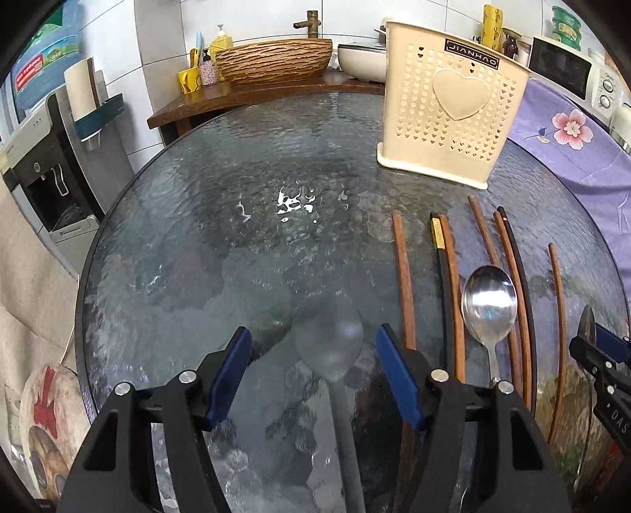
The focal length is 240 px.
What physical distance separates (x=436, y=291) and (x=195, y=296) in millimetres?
157

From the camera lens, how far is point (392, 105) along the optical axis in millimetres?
178

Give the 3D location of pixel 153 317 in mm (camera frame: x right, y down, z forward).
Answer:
(-108, 35, 133)

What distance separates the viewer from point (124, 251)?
17.0cm

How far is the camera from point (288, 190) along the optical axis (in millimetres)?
209

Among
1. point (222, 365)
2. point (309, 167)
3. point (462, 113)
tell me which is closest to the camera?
point (222, 365)

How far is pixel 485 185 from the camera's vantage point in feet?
0.70

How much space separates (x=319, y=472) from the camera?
0.08 metres

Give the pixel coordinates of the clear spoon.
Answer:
(329, 343)

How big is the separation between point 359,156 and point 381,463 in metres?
0.27

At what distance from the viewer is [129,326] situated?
0.421ft

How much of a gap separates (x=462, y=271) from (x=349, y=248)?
8.5 centimetres

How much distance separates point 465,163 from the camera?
0.20 m

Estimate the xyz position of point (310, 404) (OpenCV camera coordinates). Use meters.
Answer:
(-0.002, 0.068, 0.105)

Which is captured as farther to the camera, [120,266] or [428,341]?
[120,266]

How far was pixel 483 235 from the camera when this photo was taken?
16.8cm

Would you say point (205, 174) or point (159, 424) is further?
point (205, 174)

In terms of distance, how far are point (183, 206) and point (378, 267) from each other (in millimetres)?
184
